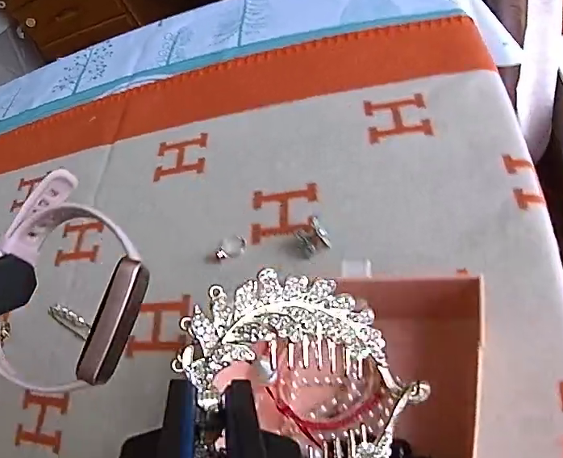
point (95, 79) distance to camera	52.5 cm
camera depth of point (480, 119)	32.5 cm
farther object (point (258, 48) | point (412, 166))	point (258, 48)
